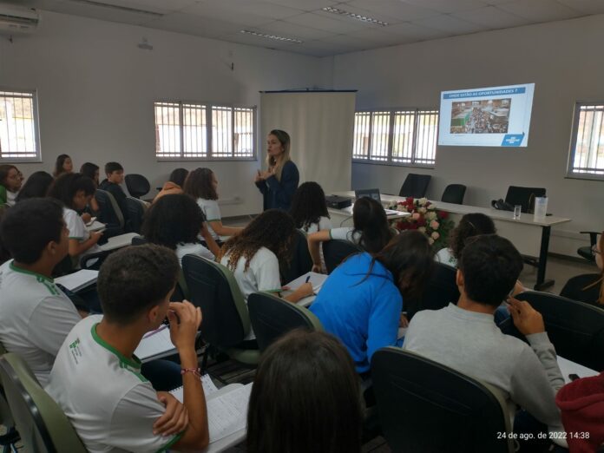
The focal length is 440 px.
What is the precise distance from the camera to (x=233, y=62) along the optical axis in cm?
773

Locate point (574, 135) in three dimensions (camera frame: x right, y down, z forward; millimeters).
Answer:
(3614, -1201, 5812)

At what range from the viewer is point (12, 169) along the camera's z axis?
14.4ft

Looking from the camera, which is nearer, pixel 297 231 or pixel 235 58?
pixel 297 231

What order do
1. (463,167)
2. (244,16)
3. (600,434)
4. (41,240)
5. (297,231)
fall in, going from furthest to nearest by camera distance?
(463,167), (244,16), (297,231), (41,240), (600,434)

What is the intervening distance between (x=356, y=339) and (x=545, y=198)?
3.88 meters

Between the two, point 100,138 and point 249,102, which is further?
point 249,102

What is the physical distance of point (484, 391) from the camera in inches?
43.2

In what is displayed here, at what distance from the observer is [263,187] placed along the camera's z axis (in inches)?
180

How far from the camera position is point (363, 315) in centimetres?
171

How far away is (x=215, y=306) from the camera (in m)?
2.19

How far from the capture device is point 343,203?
522 cm

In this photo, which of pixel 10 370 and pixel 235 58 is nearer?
pixel 10 370

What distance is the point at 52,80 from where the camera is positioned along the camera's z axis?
19.8 feet

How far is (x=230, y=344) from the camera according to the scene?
7.22ft

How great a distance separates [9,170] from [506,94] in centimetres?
634

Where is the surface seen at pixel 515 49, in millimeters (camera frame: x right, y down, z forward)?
(3025, -2509, 6207)

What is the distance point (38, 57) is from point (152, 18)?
1.60 meters

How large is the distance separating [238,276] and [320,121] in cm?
606

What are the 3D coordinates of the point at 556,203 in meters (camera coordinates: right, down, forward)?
(3.49, -0.32, 6.02)

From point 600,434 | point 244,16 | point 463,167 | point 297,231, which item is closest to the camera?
point 600,434

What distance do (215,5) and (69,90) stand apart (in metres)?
2.47

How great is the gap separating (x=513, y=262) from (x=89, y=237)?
2872mm
